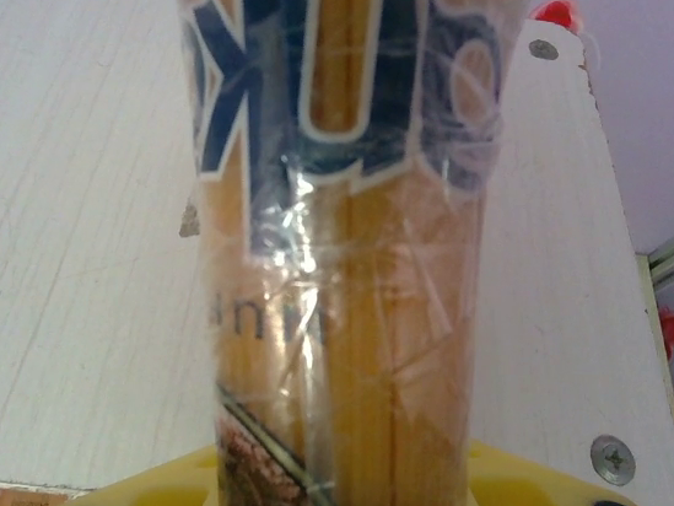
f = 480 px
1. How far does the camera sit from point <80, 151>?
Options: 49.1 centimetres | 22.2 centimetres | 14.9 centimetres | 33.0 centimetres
14.9 centimetres
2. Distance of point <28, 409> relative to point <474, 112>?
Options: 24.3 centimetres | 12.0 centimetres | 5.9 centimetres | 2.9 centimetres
12.0 centimetres
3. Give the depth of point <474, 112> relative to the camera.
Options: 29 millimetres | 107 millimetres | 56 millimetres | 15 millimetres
56 millimetres
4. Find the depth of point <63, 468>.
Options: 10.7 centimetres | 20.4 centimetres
10.7 centimetres
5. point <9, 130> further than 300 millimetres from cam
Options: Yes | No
No
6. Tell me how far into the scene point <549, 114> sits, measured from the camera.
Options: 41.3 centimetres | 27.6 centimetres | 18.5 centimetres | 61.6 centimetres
18.5 centimetres
